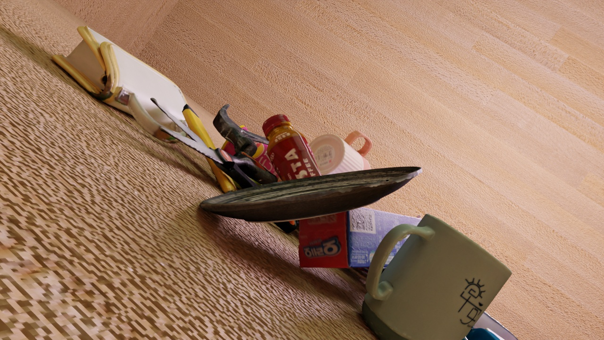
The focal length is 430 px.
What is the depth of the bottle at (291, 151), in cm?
57.9
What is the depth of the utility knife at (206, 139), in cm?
51.3
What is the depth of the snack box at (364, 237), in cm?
45.2
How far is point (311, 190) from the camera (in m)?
0.342
